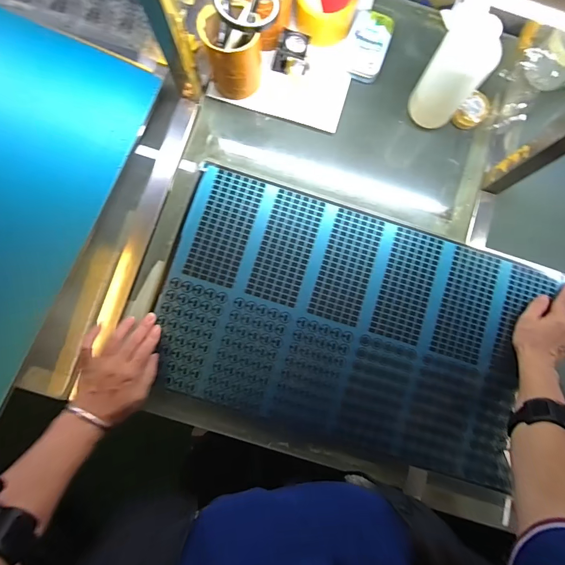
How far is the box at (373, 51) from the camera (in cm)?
57.4
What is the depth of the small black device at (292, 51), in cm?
55.0
